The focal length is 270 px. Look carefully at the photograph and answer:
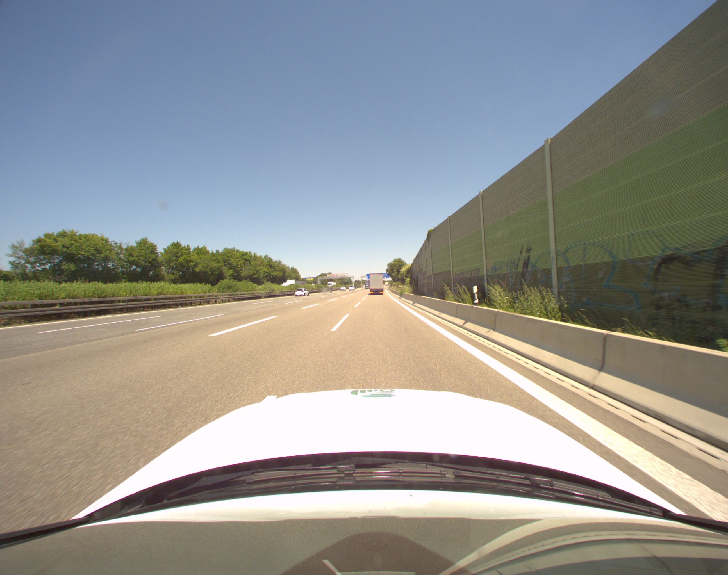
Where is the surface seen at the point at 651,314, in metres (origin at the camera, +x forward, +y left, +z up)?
(5.02, -5.20, -0.51)

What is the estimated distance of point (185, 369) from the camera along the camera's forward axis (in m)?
5.38

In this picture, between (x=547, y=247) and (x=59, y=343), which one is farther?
(x=59, y=343)

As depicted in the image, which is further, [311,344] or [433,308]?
[433,308]

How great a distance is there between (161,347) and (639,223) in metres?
11.5

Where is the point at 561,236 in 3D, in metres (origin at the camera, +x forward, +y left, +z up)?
(7.25, -5.11, 1.31)

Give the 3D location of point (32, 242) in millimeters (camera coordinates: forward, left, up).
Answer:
(34027, 42039, 5354)

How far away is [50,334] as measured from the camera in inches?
413

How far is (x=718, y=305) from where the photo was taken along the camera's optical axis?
402 cm

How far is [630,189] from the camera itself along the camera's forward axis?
5.28 meters

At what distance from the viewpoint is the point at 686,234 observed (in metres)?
4.40

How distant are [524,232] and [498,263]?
1930mm

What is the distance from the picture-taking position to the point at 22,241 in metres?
32.4

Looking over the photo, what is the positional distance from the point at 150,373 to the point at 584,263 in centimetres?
969

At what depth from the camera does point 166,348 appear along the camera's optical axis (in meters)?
7.44

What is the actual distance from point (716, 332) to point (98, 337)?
50.6 ft

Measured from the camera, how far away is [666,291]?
4728 millimetres

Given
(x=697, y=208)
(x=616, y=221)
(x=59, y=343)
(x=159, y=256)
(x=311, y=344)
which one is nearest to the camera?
(x=697, y=208)

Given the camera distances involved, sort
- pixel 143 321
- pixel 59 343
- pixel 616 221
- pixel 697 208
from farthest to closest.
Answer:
1. pixel 143 321
2. pixel 59 343
3. pixel 616 221
4. pixel 697 208

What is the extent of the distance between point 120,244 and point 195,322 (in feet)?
159

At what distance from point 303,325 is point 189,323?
19.4 ft

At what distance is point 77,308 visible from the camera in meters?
15.8

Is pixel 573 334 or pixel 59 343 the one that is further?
pixel 59 343
